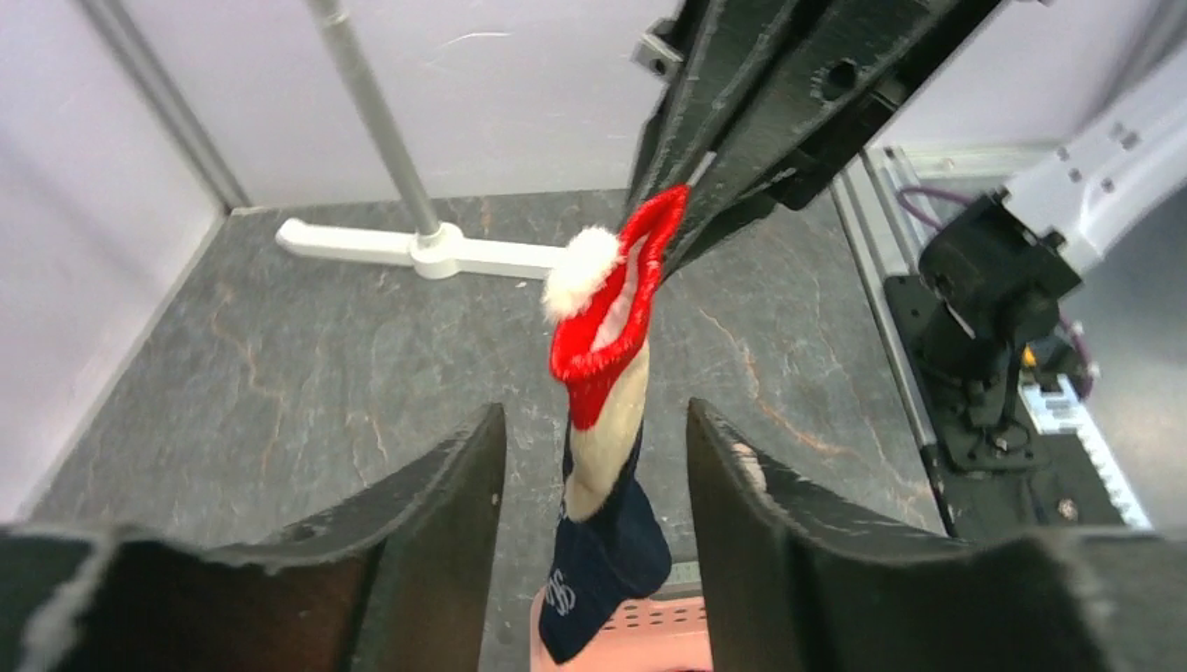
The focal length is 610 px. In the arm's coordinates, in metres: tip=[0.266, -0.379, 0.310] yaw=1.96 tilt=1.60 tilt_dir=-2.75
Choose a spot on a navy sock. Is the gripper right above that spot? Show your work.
Navy sock: at (612, 556)
Where the gripper would land: (595, 413)
Gap right in the picture ≈ -0.004 m
Gap up in the picture ≈ -0.011 m
Picture right, in the arm's axes = (cos(yaw), sin(yaw)) = (cos(1.96), sin(1.96)) = (-0.379, 0.925)
Picture up, in the arm's axes = (-sin(yaw), cos(yaw)) = (-0.925, -0.379)
Move = gap right × picture right + gap up × picture up = -0.004 × (-0.379, 0.925) + (-0.011) × (-0.925, -0.379) = (0.012, 0.000) m
Goal = tip + move = (0.266, -0.379) + (0.012, 0.000) = (0.278, -0.379) m
Length of the move = √(0.012² + 0.000²) = 0.012 m
Lined up (within 0.02 m)? 0.012 < 0.02, so yes
